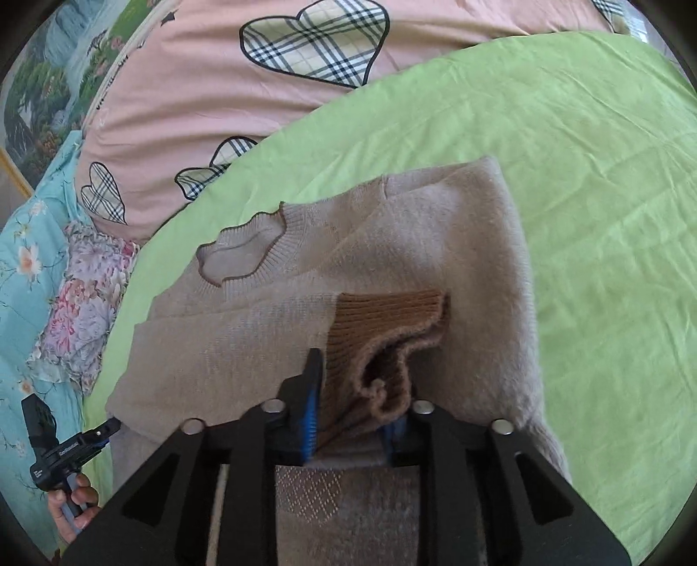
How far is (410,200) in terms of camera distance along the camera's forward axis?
15.6 centimetres

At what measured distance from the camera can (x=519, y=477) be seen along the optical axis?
0.04 meters

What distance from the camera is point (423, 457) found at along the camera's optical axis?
64 mm

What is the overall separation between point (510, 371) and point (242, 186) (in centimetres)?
39.3

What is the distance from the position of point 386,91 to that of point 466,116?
0.447 ft

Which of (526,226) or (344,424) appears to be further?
(526,226)

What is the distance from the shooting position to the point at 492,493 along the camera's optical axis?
0.164 feet

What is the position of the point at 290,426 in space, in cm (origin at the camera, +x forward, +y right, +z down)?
(7.4, -1.7, 4.3)

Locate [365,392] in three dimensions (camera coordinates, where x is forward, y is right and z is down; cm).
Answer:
(8.8, 0.7, 3.7)

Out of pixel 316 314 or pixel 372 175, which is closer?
pixel 316 314

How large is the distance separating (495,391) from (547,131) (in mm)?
203

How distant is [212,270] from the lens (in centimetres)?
27.7

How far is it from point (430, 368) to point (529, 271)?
5.6cm

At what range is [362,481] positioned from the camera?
96mm

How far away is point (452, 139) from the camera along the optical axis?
192mm

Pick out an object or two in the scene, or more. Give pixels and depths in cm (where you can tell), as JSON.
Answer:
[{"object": "green sheet", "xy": [588, 183]}, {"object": "pink heart-patterned quilt", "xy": [183, 87], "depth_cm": 27.4}, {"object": "beige sweater", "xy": [270, 348], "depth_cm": 15.0}]

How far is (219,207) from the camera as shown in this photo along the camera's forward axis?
1.205 feet

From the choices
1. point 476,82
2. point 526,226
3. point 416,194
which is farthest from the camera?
point 476,82
